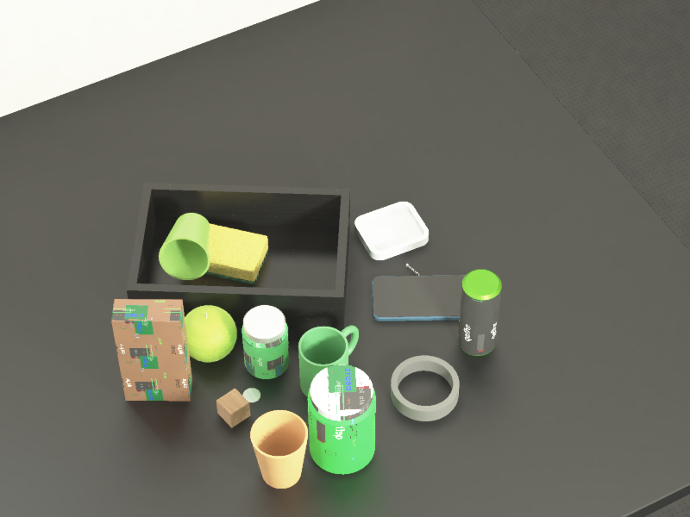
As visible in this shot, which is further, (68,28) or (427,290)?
(68,28)

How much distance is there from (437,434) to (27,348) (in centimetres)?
58.7

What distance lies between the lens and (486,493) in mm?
2275

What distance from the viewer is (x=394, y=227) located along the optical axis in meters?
2.562

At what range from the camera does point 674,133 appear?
3.873 meters

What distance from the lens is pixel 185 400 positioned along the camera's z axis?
2.368 m

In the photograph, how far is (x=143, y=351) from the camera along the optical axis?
2.282 m

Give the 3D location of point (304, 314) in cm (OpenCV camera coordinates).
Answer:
(-5.7, 7.9, 242.3)

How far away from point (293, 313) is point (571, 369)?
0.393 metres

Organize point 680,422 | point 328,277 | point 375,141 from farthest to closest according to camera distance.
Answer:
1. point 375,141
2. point 328,277
3. point 680,422

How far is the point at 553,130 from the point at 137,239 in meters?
0.681

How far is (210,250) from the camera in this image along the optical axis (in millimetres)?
2436

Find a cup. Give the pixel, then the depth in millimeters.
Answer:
(187, 248), 2487 millimeters

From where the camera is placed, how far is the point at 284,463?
7.276ft

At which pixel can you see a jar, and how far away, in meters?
[341, 419], 2.195 meters

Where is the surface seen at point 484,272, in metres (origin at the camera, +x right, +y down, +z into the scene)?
(0.188, 0.019, 2.339)

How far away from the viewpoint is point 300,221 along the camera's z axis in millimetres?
2558

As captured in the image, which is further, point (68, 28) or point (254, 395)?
point (68, 28)

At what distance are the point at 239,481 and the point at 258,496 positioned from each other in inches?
1.38
